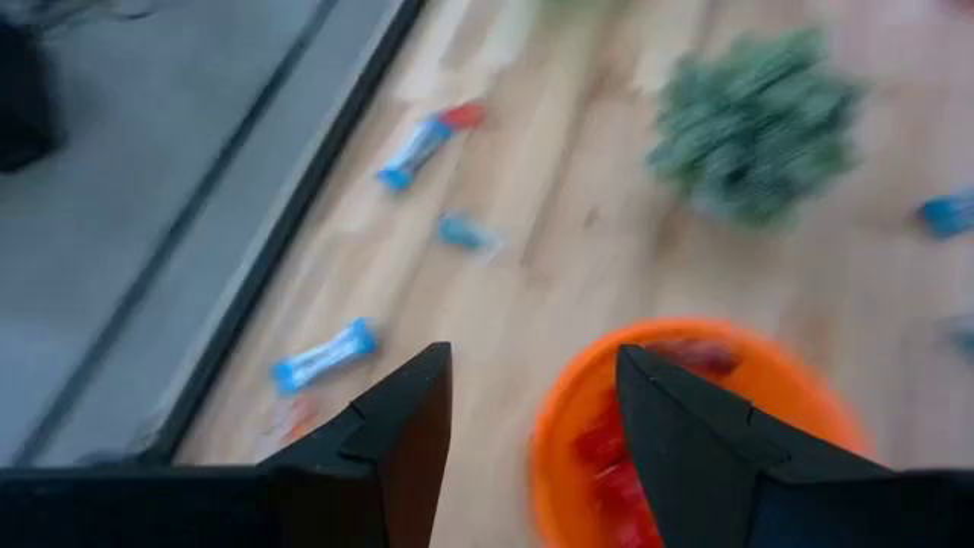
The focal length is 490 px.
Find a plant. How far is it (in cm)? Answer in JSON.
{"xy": [755, 119], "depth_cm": 33.0}
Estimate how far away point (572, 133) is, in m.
0.495
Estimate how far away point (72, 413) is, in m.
1.431
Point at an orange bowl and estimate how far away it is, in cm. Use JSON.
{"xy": [769, 379], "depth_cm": 27.5}
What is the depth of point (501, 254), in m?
0.458
